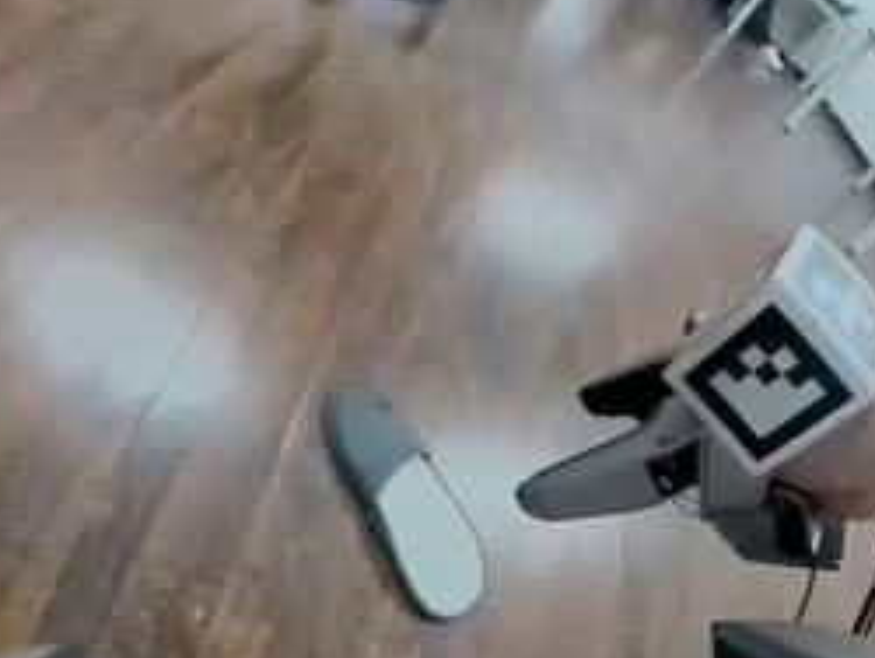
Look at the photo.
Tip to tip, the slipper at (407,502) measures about 33cm.
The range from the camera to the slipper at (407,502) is 66cm.
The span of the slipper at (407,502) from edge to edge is 12cm.
